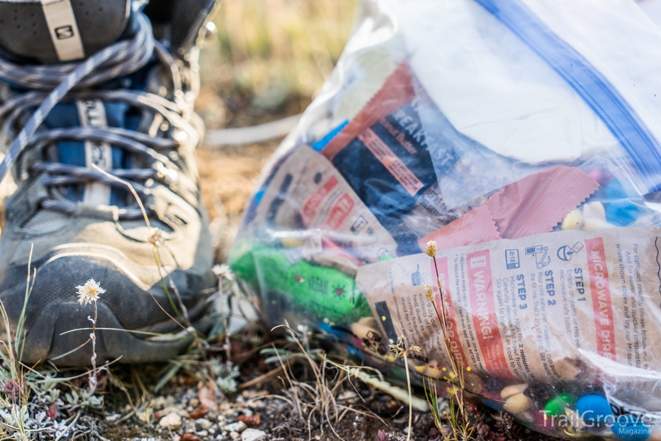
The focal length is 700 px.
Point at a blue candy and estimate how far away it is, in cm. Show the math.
Pixel: (594, 408)
Endpoints: (576, 403), (614, 414)
Size in pixels = √((614 - 576)² + (414 - 403)²) = 40 px
Real size ≈ 1.4 cm
Depth = focal length · real size / size in pixels = 700 · 1.4 / 40 = 24.5 cm
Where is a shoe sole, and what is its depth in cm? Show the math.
Pixel: (109, 339)
Endpoints: (27, 336), (205, 331)
Size in pixels = √((205 - 27)² + (336 - 331)²) = 178 px
Real size ≈ 7.6 cm
Depth = focal length · real size / size in pixels = 700 · 7.6 / 178 = 29.9 cm
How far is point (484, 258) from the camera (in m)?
0.272
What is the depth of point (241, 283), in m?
0.341
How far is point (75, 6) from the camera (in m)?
0.318
